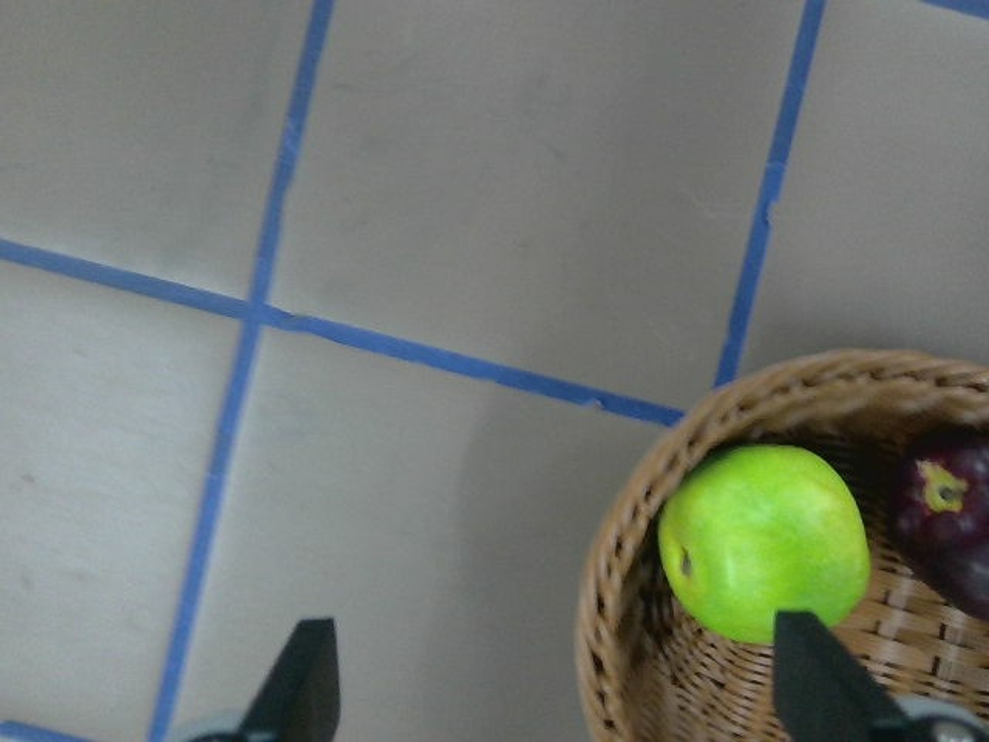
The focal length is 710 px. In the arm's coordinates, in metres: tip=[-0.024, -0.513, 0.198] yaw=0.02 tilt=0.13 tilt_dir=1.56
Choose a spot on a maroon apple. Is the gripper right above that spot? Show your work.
Maroon apple: at (938, 495)
Where the gripper would land: (521, 499)
Offset right in the picture ≈ 0.171 m
Offset up in the picture ≈ 0.010 m
Picture right, in the arm's axes = (cos(yaw), sin(yaw)) = (cos(0.02), sin(0.02)) = (1.000, 0.020)
Picture up, in the arm's axes = (-sin(yaw), cos(yaw)) = (-0.020, 1.000)
Move = offset right · picture right + offset up · picture up = 0.171 · (1.000, 0.020) + 0.010 · (-0.020, 1.000) = (0.171, 0.013) m
New position = tip + move = (-0.024, -0.513) + (0.171, 0.013) = (0.147, -0.500) m
Length of the move = √(0.171² + 0.013²) = 0.171 m
Lined up (within 0.02 m)? 0.171 ≥ 0.02, so no
